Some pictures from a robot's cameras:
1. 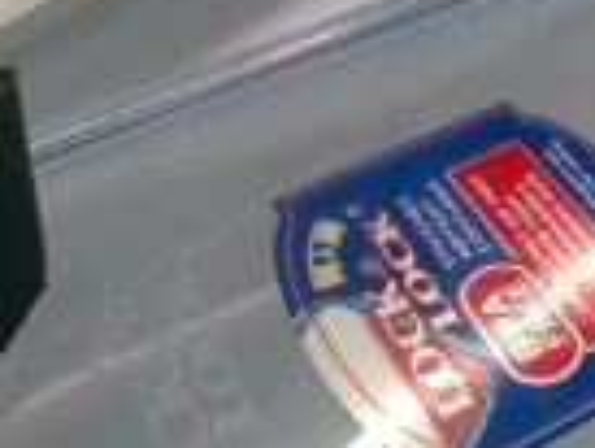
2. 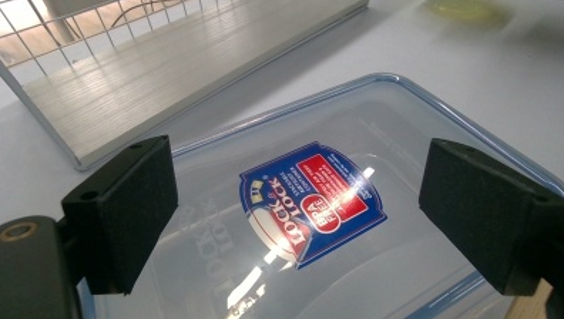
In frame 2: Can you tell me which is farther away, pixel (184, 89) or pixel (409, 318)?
pixel (184, 89)
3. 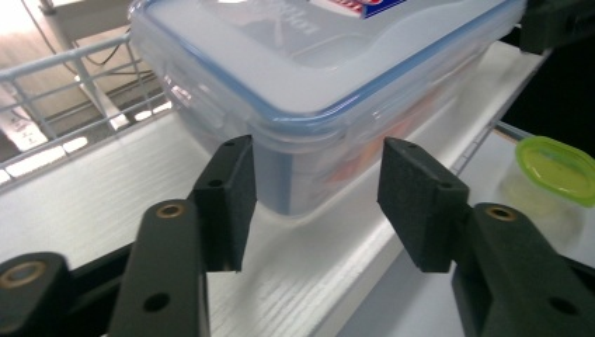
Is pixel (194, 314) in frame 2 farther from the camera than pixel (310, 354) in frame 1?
no
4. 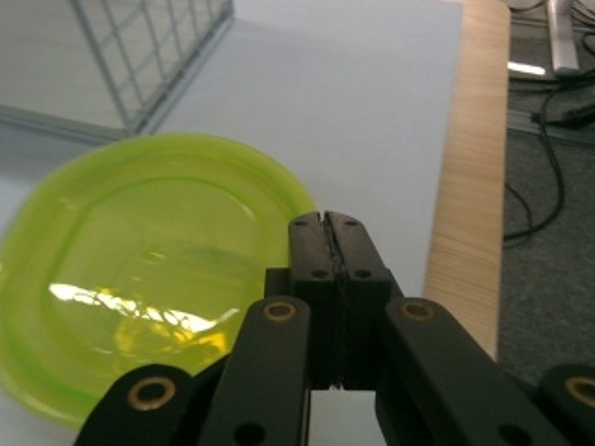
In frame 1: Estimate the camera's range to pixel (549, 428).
18.9 centimeters
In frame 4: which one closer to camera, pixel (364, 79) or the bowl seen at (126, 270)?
the bowl seen at (126, 270)
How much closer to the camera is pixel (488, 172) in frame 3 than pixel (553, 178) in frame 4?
59.6 centimeters
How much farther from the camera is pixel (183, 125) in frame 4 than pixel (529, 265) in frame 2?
18.0 centimeters
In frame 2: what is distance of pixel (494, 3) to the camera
41.0 centimeters
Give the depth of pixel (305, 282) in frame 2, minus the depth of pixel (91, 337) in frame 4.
4.1 centimeters
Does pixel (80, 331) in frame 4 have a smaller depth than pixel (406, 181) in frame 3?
no
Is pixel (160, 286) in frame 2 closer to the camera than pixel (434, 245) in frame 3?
no
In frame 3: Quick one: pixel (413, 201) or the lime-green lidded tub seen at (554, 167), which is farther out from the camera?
the lime-green lidded tub seen at (554, 167)
